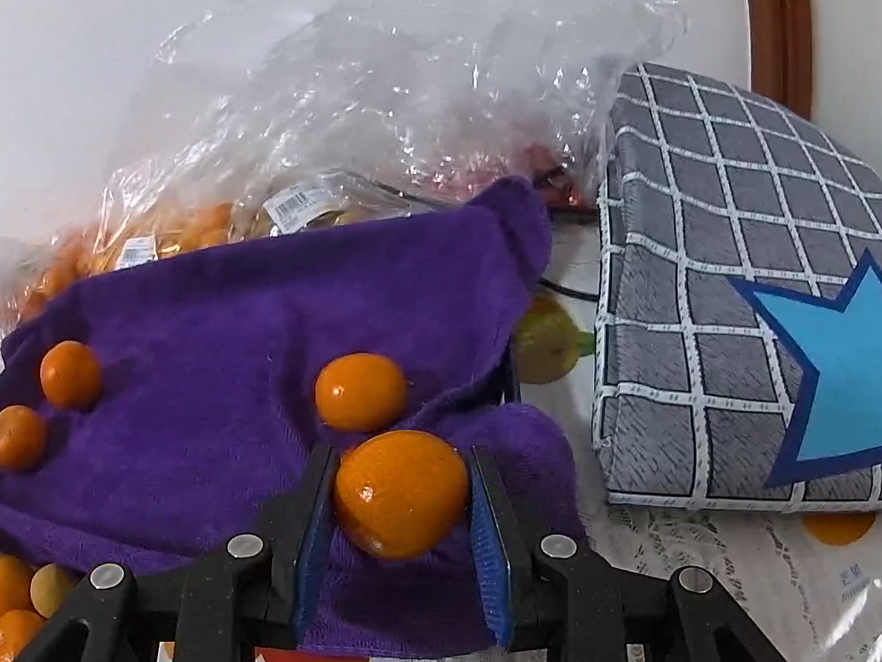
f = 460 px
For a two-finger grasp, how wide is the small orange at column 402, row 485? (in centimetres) The true width of the small orange at column 402, row 485 is 3.3 centimetres.
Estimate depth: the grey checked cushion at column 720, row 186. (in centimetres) Seen from the camera, the grey checked cushion at column 720, row 186 lies at a depth of 20.9 centimetres.
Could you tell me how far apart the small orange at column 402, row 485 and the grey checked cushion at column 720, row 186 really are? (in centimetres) The real-world distance between the small orange at column 402, row 485 and the grey checked cushion at column 720, row 186 is approximately 24.5 centimetres.
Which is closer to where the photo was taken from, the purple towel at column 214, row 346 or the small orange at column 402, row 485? In this photo, of the purple towel at column 214, row 346 and the small orange at column 402, row 485, the one closer to the camera is the small orange.
